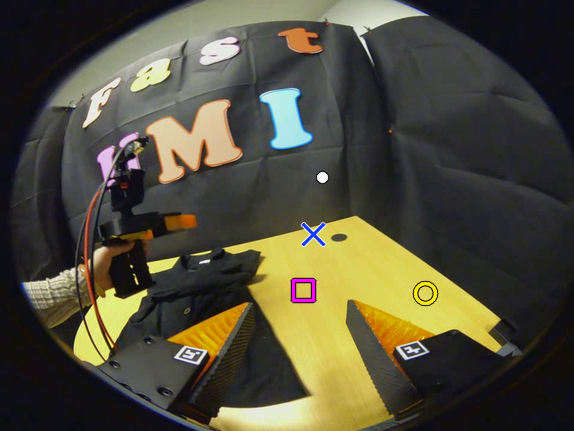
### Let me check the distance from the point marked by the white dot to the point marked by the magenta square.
50.2 cm

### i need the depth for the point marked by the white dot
73.7 cm

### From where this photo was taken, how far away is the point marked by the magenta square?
38.0 cm

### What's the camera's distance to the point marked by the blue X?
65.5 cm

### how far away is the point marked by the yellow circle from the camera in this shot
27.2 cm

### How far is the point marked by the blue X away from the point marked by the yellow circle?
42.7 cm

